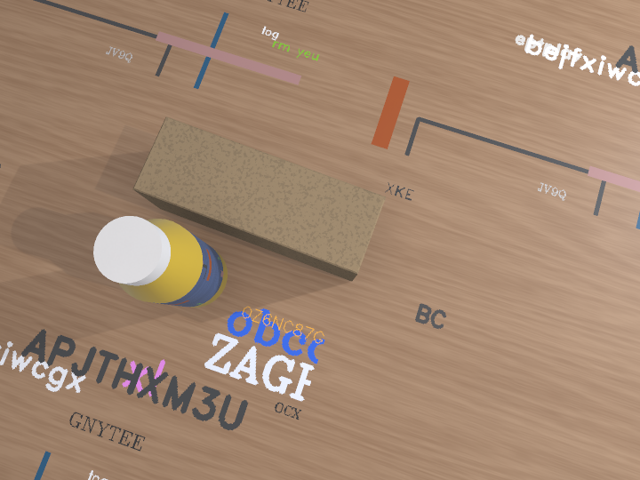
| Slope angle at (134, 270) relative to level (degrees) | 0° |
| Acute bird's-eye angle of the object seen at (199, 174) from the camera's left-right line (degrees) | 21° |
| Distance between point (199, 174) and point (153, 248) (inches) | 3 in |
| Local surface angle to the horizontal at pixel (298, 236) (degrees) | 0° |
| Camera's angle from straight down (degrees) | 10° |
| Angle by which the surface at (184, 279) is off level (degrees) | 71° |
